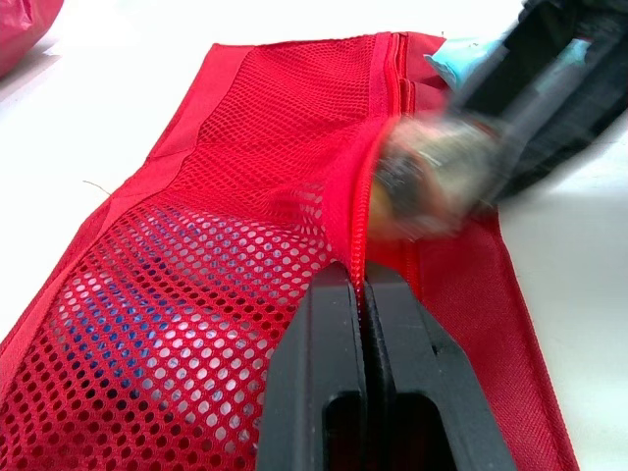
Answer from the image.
The estimated depth of the spot at pixel (266, 148) from the camera is 193mm.
Comparing how far the spot at pixel (203, 98) and the spot at pixel (430, 388) are from the camera, the farther is the spot at pixel (203, 98).
Of the two, the spot at pixel (312, 109) and the spot at pixel (93, 289), the one nearest the camera is the spot at pixel (93, 289).
Along the camera's viewing axis, the spot at pixel (62, 80) is 319mm out.
The estimated distance from the spot at pixel (203, 98) to the spot at pixel (10, 66) is 190mm.
In camera coordinates, the spot at pixel (10, 66) has a depth of 303mm.
